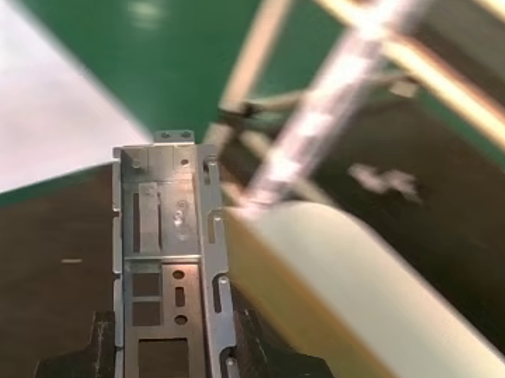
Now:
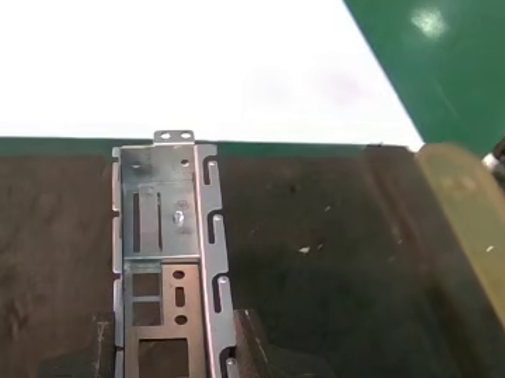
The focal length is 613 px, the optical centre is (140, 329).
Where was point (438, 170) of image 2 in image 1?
hidden
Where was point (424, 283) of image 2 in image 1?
hidden
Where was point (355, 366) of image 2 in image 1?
hidden
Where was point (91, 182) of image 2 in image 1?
out of view
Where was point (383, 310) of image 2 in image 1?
hidden
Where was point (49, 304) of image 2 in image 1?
out of view
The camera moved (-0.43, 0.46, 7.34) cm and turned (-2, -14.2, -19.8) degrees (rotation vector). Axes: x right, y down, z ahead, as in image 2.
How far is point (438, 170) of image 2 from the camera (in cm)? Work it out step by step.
Match in image 1: hidden, so can't triangulate
Estimated depth ~ 28.7 cm
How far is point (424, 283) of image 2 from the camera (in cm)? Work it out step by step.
Match in image 1: hidden, so can't triangulate
Estimated depth ~ 25.5 cm
